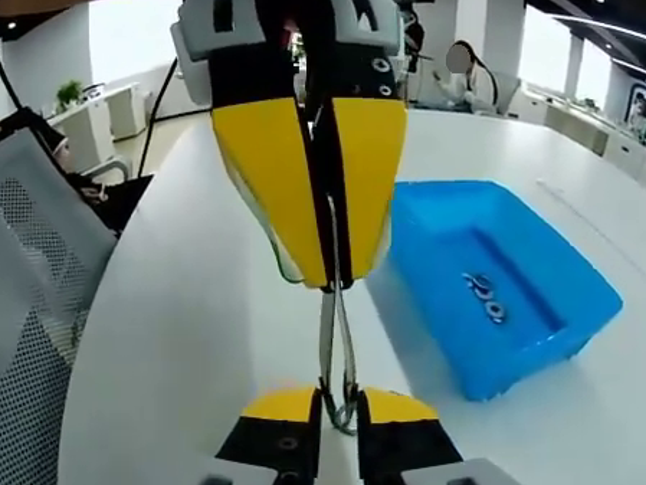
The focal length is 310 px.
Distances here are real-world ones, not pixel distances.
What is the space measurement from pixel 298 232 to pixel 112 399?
16.8cm

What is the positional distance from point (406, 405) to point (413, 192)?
0.180 meters

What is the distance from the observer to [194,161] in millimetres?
417

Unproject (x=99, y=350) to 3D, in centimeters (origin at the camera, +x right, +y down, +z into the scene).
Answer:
(-15.5, 7.2, 15.9)

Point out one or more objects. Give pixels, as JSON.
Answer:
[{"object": "tweezers", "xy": [335, 348]}, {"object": "blue container", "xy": [547, 338]}]

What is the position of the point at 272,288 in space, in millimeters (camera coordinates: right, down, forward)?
(-36, 32, 213)

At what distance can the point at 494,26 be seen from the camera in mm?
2804

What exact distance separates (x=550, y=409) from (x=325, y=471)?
0.136 metres

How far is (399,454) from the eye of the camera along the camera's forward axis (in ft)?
0.201

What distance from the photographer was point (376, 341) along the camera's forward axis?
0.577 feet

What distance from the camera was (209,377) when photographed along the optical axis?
0.504 feet

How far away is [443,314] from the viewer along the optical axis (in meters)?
0.163

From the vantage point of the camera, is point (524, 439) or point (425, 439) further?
point (524, 439)

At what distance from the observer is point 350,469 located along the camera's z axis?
0.373 feet

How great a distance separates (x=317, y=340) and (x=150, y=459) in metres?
0.123

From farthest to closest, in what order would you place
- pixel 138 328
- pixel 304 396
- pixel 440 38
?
pixel 440 38
pixel 138 328
pixel 304 396

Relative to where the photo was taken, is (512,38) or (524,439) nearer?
(524,439)

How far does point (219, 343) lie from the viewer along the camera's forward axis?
0.570ft
